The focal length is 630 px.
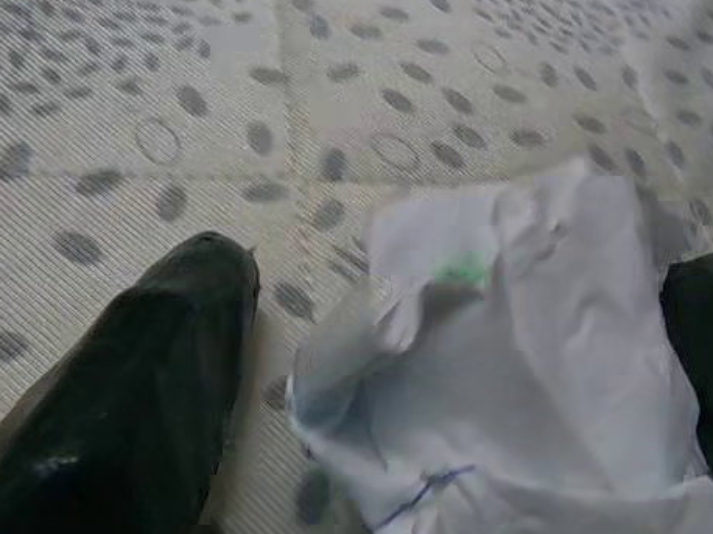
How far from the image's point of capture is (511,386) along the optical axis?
79 mm

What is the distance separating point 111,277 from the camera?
11.0 cm

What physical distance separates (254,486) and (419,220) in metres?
0.048

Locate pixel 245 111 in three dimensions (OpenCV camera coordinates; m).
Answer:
(-0.023, -0.033, 0.135)

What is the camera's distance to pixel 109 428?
61mm

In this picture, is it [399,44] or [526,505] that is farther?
[399,44]

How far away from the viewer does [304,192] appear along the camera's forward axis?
127 millimetres

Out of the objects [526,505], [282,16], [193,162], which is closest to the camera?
[526,505]

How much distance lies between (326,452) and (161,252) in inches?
1.95

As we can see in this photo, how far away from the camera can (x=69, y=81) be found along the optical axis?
0.425ft

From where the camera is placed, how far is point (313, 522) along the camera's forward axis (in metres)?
0.093

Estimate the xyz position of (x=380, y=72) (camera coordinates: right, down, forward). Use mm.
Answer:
(6, -46, 149)

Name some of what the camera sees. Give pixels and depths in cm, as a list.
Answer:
- crumpled white paper (519, 375): 7.9 cm

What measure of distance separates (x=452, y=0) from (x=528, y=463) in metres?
0.134

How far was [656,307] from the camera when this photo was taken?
88mm

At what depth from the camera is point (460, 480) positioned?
7.4 cm

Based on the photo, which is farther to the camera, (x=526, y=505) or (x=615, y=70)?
(x=615, y=70)

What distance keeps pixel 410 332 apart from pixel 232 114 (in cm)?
7.4
